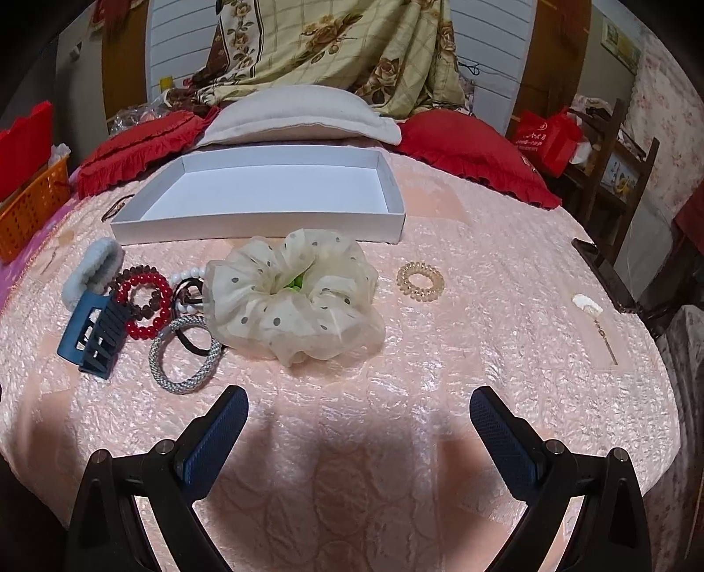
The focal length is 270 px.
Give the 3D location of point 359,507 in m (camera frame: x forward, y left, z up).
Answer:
(0.117, -0.003, -0.103)

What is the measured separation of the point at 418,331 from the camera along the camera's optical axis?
0.643ft

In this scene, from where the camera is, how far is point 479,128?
17.30 inches

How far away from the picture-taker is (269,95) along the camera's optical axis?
1.337 ft

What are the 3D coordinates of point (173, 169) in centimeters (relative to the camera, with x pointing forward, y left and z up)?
(31.8, 29.0, 22.9)

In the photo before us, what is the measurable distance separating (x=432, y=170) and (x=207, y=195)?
36.9 centimetres

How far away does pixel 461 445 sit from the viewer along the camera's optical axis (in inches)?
5.61

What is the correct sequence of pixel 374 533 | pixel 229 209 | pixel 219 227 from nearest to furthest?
pixel 374 533
pixel 219 227
pixel 229 209

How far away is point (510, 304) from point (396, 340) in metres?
0.126

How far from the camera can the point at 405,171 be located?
392 millimetres

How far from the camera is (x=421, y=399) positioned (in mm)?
162

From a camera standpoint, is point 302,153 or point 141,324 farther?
point 302,153

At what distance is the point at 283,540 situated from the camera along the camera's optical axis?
100 millimetres

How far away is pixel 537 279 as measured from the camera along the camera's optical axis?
0.259 m

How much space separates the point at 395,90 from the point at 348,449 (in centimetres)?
112.1

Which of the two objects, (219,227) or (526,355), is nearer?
(526,355)

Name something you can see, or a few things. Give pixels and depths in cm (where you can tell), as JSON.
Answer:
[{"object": "cream dotted scrunchie", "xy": [295, 295], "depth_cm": 15.1}, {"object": "red bead bracelet", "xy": [166, 303]}, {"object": "silver bangle", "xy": [185, 354]}, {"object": "empty white box", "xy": [264, 194], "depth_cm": 30.3}, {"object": "beige pillow", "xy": [304, 115], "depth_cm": 39.7}, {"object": "pale blue fluffy clip", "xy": [95, 269]}]

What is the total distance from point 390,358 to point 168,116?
0.687m
